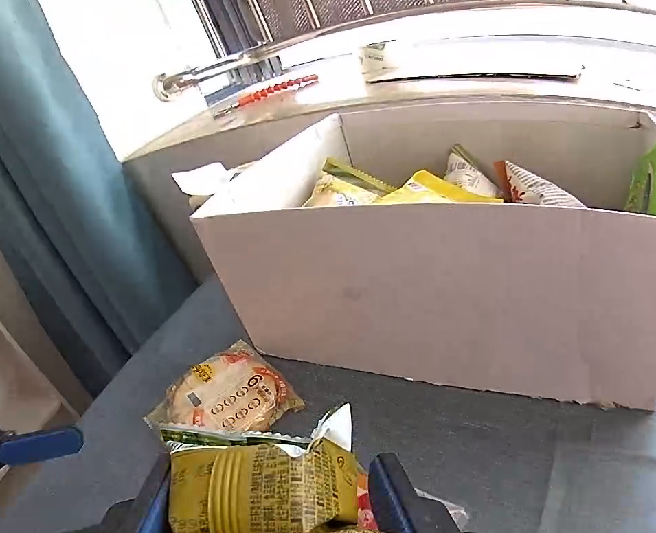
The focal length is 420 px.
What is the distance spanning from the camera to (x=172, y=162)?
23.56 inches

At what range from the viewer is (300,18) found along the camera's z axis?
0.828 m

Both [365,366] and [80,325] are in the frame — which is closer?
[365,366]

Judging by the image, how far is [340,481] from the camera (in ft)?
0.283

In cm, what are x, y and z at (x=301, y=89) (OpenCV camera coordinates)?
(-3.5, -29.2, 65.0)

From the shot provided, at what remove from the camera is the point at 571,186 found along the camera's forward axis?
0.318 m

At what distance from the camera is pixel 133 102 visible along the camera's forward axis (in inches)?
27.92

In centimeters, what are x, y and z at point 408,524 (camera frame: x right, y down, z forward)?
(1.8, 5.1, 7.4)

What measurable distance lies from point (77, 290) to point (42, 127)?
0.306 meters

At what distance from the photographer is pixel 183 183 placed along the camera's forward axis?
0.425 meters

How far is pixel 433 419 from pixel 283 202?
196 mm

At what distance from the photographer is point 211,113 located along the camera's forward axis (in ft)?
2.491

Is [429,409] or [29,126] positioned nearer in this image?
[429,409]

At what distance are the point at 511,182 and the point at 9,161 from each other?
660 mm

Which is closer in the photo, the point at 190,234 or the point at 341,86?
the point at 341,86

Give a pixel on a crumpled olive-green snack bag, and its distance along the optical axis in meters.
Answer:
[268,527], 0.071 meters

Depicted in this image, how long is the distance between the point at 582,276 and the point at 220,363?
0.765 ft

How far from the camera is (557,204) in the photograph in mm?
265
